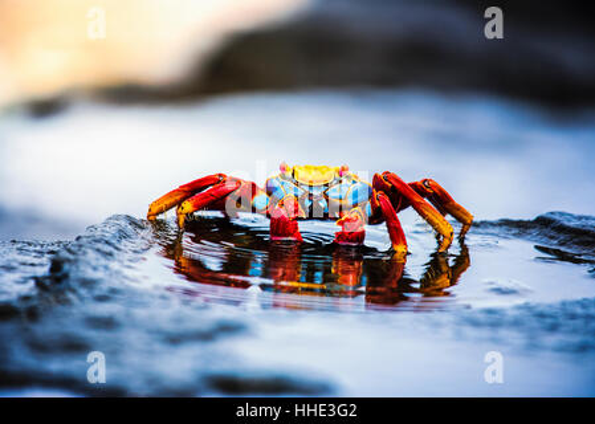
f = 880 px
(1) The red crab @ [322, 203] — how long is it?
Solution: ~19 cm.
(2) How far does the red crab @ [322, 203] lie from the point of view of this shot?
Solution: ~53 cm.
